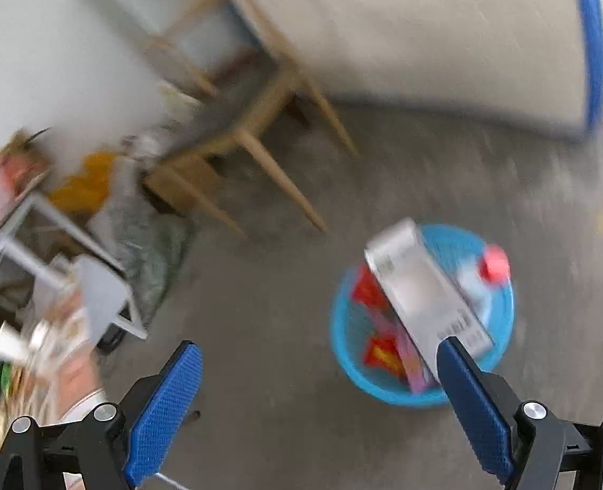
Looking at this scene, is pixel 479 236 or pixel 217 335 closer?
pixel 479 236

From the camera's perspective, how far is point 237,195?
4.427 ft

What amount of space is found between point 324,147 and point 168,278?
2.636 feet

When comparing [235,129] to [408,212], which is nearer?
[235,129]

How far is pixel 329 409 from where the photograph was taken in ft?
2.013

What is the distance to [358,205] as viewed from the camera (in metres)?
0.914

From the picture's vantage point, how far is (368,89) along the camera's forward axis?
114.2 centimetres

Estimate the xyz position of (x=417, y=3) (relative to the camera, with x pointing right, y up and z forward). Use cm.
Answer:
(30.0, 66.1, 66.8)

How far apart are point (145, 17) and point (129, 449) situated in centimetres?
176.9

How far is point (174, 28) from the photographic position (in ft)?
2.579

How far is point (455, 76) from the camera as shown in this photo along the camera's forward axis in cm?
79.4

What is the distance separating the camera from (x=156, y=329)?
1137 millimetres

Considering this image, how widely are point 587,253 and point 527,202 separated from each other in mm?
193

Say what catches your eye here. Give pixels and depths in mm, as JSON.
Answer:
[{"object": "red-capped bottle", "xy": [488, 276], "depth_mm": 344}]

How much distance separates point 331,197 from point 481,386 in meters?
0.941

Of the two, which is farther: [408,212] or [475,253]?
[408,212]

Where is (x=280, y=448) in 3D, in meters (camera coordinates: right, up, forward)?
(-0.051, -0.442, 0.613)

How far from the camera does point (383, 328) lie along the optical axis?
0.464 metres
